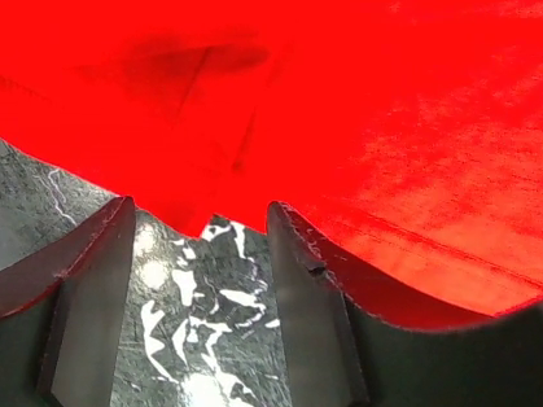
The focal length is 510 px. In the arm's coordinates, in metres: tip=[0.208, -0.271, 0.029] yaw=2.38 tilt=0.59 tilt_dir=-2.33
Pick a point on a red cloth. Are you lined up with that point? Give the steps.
Red cloth: at (220, 25)
Going straight down, the gripper lands at: (200, 198)
Offset right in the picture ≈ 0.006 m
Offset up in the picture ≈ 0.055 m
Picture right, in the arm's axes = (cos(yaw), sin(yaw)) = (cos(2.38), sin(2.38)) = (-0.724, 0.690)
Picture up, in the arm's axes = (-sin(yaw), cos(yaw)) = (-0.690, -0.724)
Move = offset right × picture right + offset up × picture up = 0.006 × (-0.724, 0.690) + 0.055 × (-0.690, -0.724) = (-0.042, -0.036) m
Goal = tip + move = (0.208, -0.271) + (-0.042, -0.036) = (0.166, -0.307) m
Distance to move = √((-0.042)² + (-0.036)²) = 0.055 m
Lined up (within 0.02 m)? 0.055 ≥ 0.02, so no
